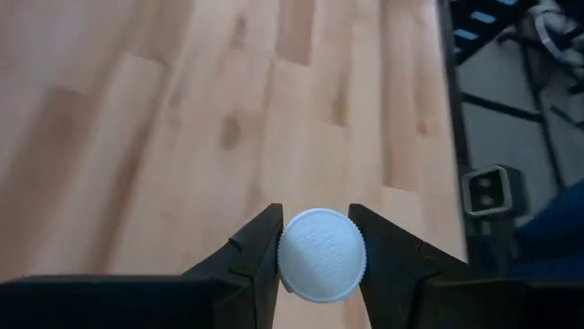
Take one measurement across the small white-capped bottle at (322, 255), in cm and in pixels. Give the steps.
Physical size: about 2.6 cm
Edges: (322, 208), (322, 302)
Size in pixels = 302 - 208 = 94 px
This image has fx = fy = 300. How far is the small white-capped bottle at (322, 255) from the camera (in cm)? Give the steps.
Depth = focal length * physical size / size in pixels = 300 * 2.6 / 94 = 8.3 cm
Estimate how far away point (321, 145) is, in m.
0.30
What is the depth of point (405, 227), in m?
0.29
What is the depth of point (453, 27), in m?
0.59
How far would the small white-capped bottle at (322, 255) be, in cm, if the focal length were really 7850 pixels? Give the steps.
Depth = focal length * physical size / size in pixels = 7850 * 2.6 / 94 = 217.1 cm
